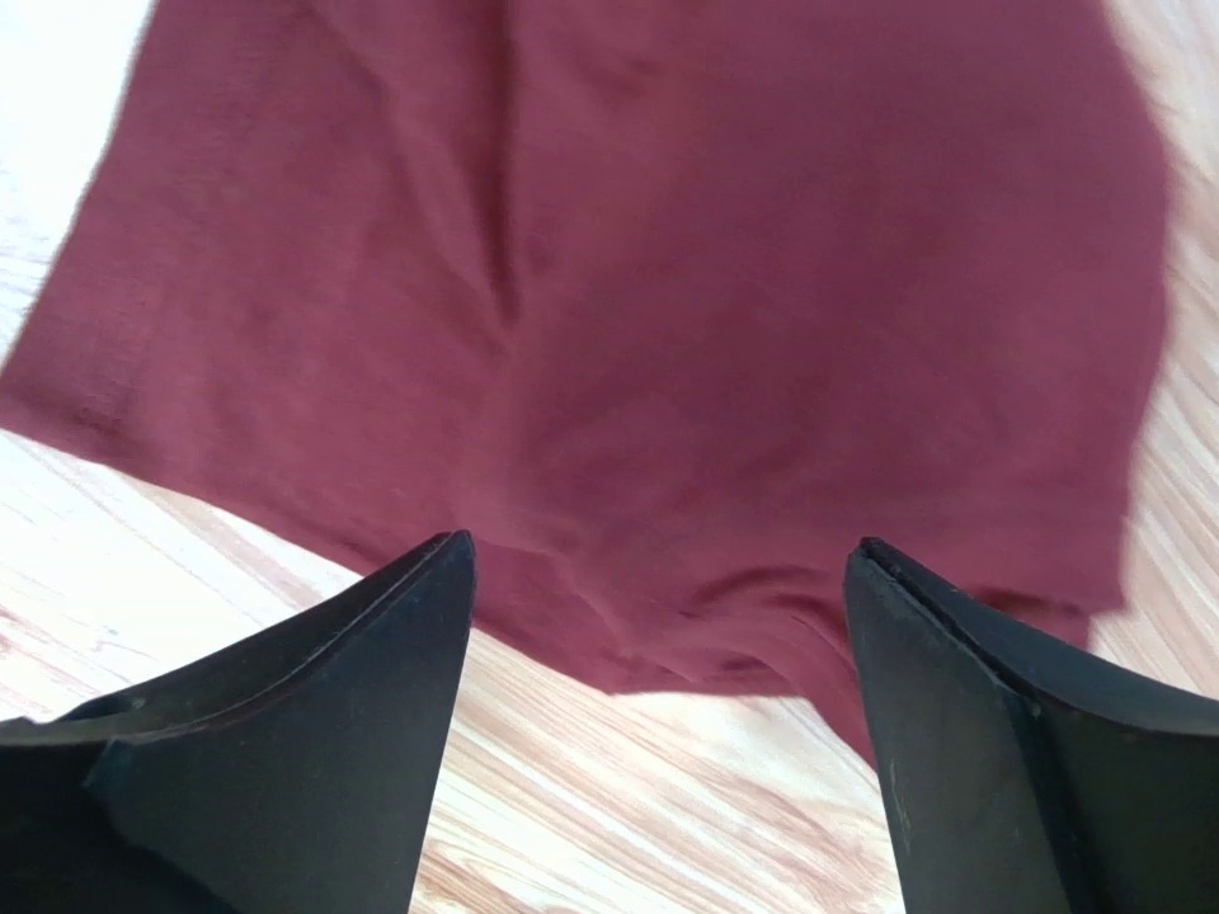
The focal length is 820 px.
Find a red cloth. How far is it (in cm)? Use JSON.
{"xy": [649, 287], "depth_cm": 20.7}
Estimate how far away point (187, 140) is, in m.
0.180
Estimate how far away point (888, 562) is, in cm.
12.4
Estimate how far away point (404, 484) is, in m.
0.220
